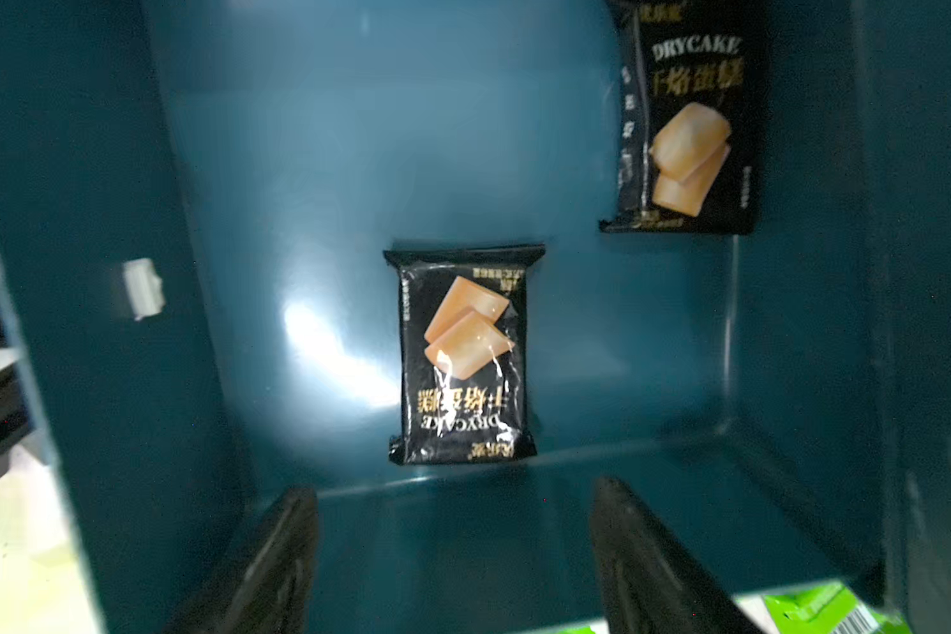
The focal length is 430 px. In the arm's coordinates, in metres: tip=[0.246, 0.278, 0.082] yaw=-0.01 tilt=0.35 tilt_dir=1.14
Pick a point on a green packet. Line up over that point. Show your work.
Green packet: at (821, 617)
Where the gripper would land: (431, 399)
Offset right in the picture: about 0.172 m
Offset up in the picture: about -0.107 m
Picture right, in the arm's axes = (cos(yaw), sin(yaw)) = (cos(-0.01), sin(-0.01)) = (1.000, -0.010)
Picture up, in the arm's axes = (-sin(yaw), cos(yaw)) = (0.010, 1.000)
Move = offset right * picture right + offset up * picture up = 0.172 * (1.000, -0.010) + (-0.107) * (0.010, 1.000) = (0.171, -0.109) m
Goal = tip + move = (0.246, 0.278) + (0.171, -0.109) = (0.417, 0.169) m
Distance to move = sqrt(0.171^2 + (-0.109)^2) = 0.203 m
Lined up already (within 0.02 m)? 0.203 >= 0.02, so no
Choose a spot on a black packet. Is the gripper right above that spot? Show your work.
Black packet: at (463, 288)
Where the gripper would land: (431, 399)
Offset right in the picture: about 0.011 m
Offset up in the picture: about 0.036 m
Picture right, in the arm's axes = (cos(yaw), sin(yaw)) = (cos(-0.01), sin(-0.01)) = (1.000, -0.010)
Picture up, in the arm's axes = (-sin(yaw), cos(yaw)) = (0.010, 1.000)
Move = offset right * picture right + offset up * picture up = 0.011 * (1.000, -0.010) + 0.036 * (0.010, 1.000) = (0.011, 0.036) m
Goal = tip + move = (0.246, 0.278) + (0.011, 0.036) = (0.257, 0.314) m
Distance to move = sqrt(0.011^2 + 0.036^2) = 0.038 m
Lined up (within 0.02 m)? 0.038 >= 0.02, so no
